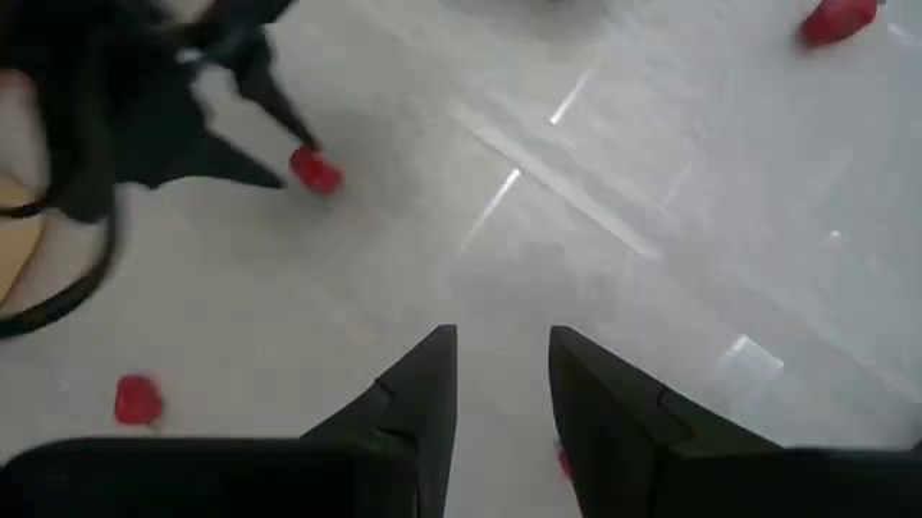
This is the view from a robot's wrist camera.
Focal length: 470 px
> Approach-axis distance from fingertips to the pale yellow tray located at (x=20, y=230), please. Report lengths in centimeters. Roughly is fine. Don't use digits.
twenty-five centimetres
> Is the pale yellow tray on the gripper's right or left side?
left
